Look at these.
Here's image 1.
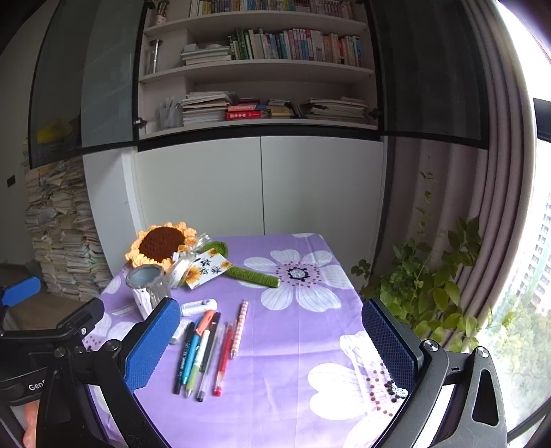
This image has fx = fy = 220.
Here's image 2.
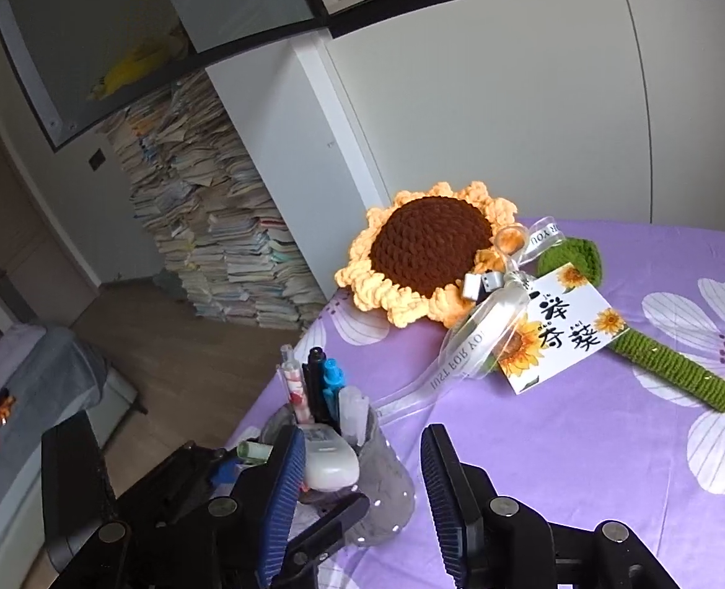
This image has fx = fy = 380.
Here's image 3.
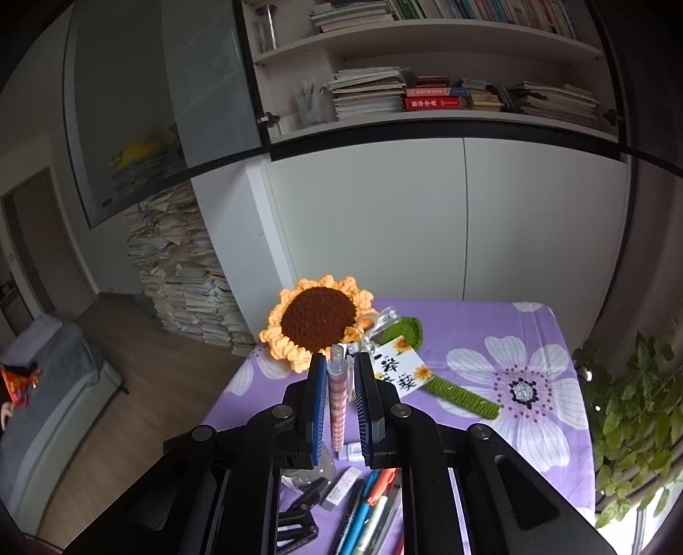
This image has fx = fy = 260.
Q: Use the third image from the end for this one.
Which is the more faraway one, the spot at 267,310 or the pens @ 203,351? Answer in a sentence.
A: Measured from the camera, the farther of the spot at 267,310 and the pens @ 203,351 is the spot at 267,310.
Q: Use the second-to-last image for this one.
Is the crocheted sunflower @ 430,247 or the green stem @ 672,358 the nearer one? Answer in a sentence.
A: Of the green stem @ 672,358 and the crocheted sunflower @ 430,247, the one nearer the lens is the green stem.
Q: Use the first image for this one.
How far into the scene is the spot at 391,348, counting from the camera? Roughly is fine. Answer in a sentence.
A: The spot at 391,348 lies at roughly 71 mm from the camera.
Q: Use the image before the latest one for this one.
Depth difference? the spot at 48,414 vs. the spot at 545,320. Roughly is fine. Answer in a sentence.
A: Measured from the camera, the spot at 48,414 sits behind the spot at 545,320 by 673 mm.
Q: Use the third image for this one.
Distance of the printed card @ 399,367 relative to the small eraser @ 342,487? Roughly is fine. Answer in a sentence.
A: Measured in 3D, the distance from the small eraser @ 342,487 to the printed card @ 399,367 is 185 mm.
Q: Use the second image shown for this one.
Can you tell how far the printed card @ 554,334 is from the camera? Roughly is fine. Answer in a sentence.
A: The camera sees the printed card @ 554,334 at a depth of 276 mm.
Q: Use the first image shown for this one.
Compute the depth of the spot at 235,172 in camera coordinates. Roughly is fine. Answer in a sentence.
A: Looking through the camera, the spot at 235,172 is about 805 mm away.
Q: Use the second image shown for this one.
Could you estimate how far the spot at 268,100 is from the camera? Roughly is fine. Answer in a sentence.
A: From the lens, the spot at 268,100 is about 668 mm away.
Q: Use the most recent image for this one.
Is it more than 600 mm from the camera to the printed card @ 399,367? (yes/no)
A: no
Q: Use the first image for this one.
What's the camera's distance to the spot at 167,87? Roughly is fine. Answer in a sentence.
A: The spot at 167,87 lies at roughly 715 mm from the camera.
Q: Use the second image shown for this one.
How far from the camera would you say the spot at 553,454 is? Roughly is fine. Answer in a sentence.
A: Measured from the camera, the spot at 553,454 is 226 mm away.
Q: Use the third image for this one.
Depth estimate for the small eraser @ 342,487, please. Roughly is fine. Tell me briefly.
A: The camera depth at the small eraser @ 342,487 is 246 mm.
